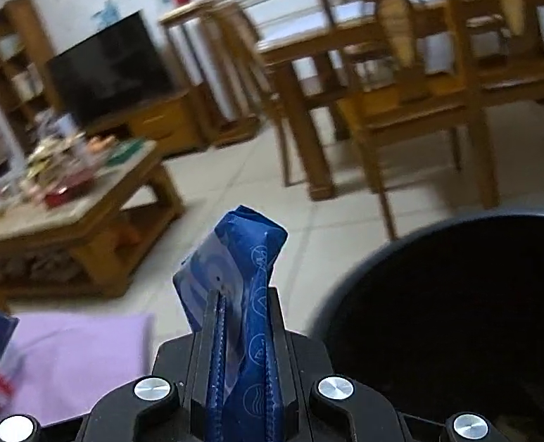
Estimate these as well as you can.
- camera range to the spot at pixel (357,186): 205 centimetres
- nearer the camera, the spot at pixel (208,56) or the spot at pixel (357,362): The spot at pixel (357,362)
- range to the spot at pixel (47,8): 352 centimetres
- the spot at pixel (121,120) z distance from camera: 339 centimetres
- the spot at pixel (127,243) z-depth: 209 centimetres
